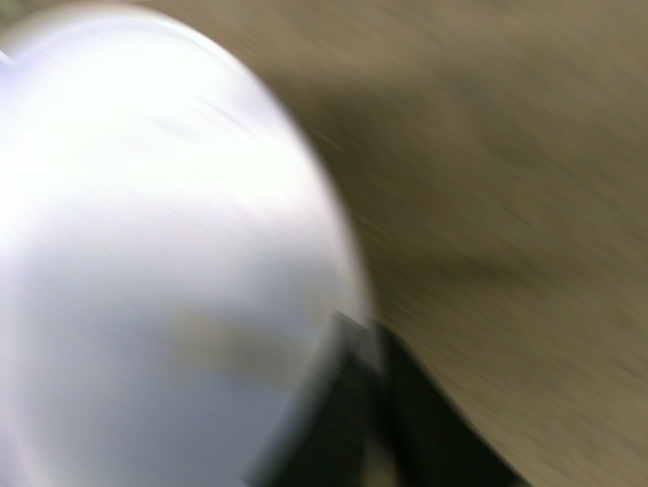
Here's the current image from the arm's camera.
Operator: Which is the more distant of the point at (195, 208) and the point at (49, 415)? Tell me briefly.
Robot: The point at (49, 415) lies farther out.
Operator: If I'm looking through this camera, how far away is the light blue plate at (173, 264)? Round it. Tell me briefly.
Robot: It's roughly 14 cm from the lens.
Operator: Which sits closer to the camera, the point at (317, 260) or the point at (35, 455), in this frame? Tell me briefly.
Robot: The point at (317, 260) sits closer.
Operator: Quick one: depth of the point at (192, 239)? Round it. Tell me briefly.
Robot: The camera is 13 cm from the point at (192, 239).
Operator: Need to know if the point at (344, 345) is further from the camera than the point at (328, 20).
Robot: No.
